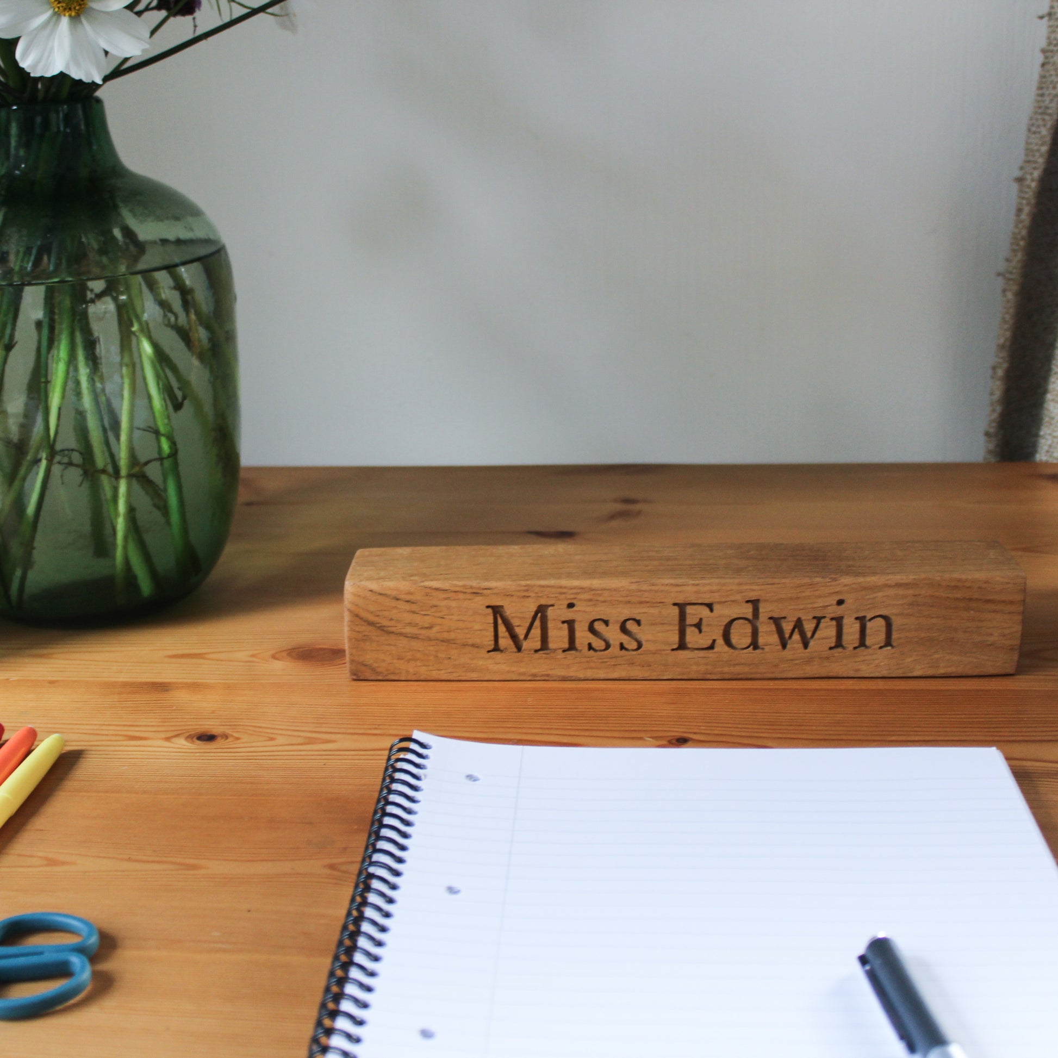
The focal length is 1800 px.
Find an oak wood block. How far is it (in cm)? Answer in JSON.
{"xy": [684, 609], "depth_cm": 71.6}
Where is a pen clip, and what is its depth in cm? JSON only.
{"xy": [887, 1004], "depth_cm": 54.3}
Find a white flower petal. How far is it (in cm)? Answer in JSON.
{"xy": [82, 53], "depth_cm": 66.2}
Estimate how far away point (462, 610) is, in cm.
72.0
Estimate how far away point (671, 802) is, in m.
0.641
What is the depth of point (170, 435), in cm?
73.9
